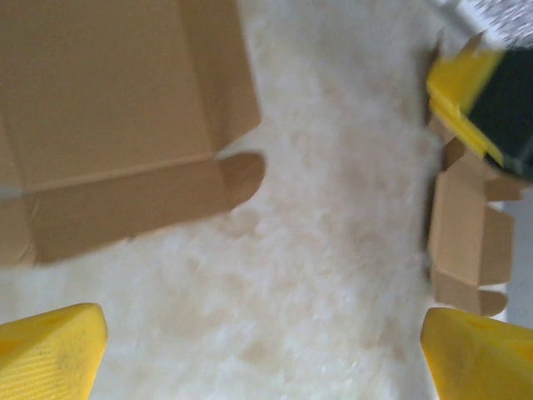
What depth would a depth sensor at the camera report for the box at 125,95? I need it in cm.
24.8 cm.

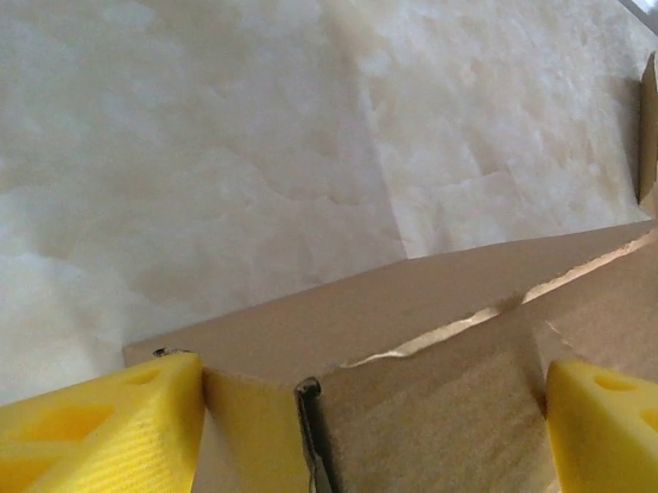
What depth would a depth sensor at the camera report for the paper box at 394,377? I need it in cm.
7.4 cm.

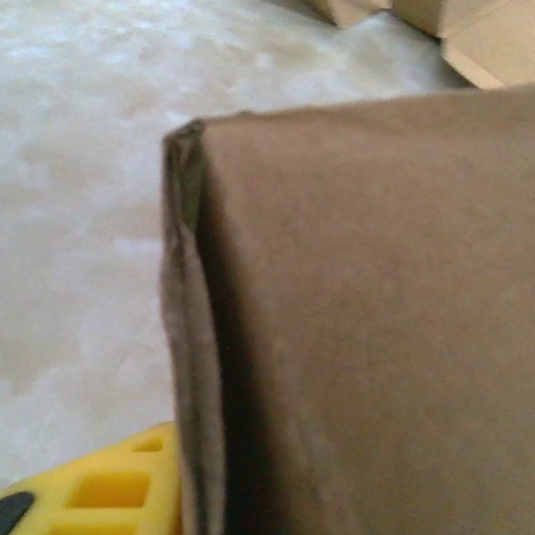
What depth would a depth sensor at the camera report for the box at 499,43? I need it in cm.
33.8 cm.

